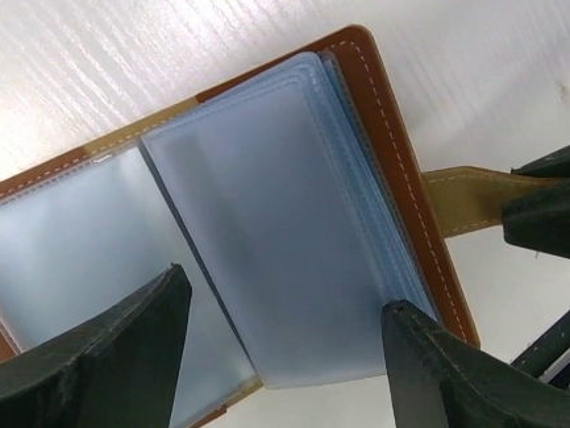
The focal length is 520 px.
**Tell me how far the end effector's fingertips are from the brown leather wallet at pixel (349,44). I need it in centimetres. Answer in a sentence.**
The brown leather wallet at pixel (349,44) is 7.5 centimeters away.

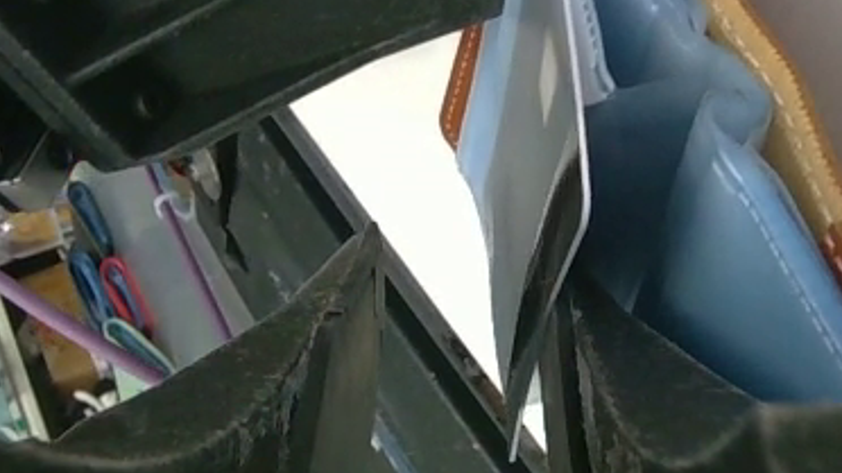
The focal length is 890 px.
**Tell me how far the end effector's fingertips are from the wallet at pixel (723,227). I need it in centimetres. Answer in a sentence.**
The wallet at pixel (723,227) is 5.9 centimeters away.

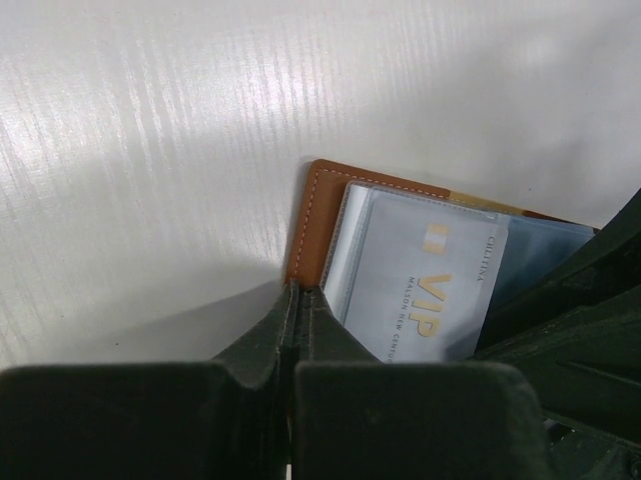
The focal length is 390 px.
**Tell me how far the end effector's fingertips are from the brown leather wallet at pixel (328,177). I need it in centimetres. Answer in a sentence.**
The brown leather wallet at pixel (328,177) is 4.5 centimeters away.

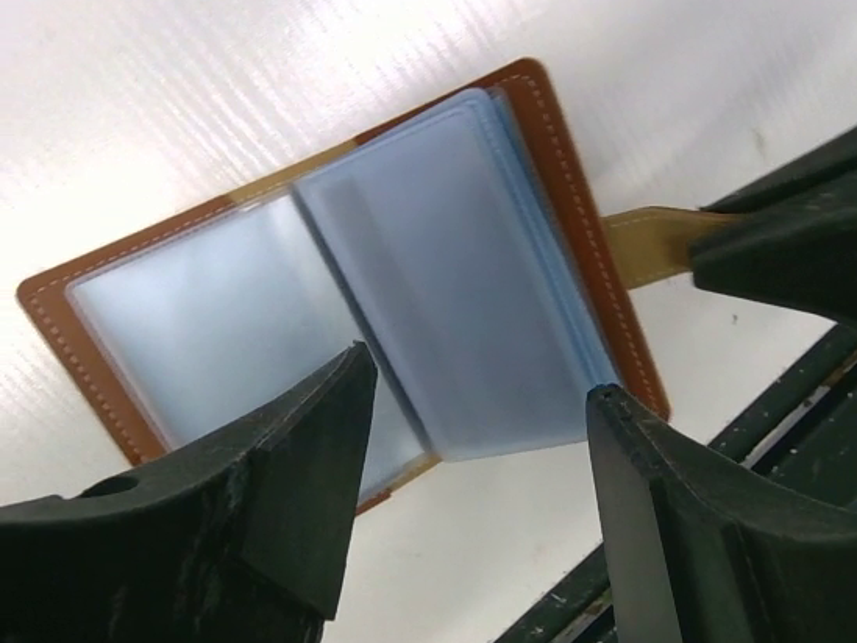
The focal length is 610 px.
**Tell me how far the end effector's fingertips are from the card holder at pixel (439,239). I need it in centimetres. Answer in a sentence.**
The card holder at pixel (439,239) is 4.1 centimeters away.

